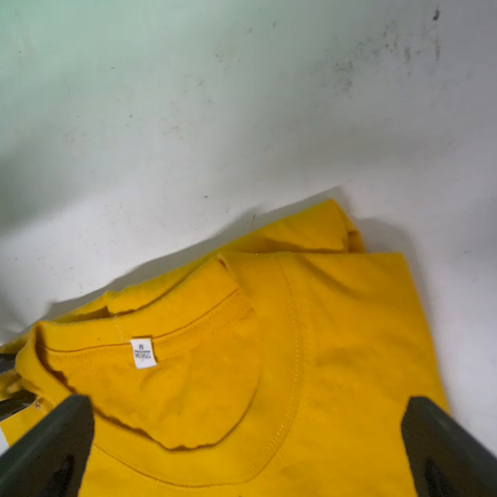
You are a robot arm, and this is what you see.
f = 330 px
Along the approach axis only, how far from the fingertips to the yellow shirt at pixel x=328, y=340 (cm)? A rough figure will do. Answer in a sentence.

Moving straight along its axis, the tool tip reaches the level of the yellow shirt at pixel x=328, y=340 after 5 centimeters.

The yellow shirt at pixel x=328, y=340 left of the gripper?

no

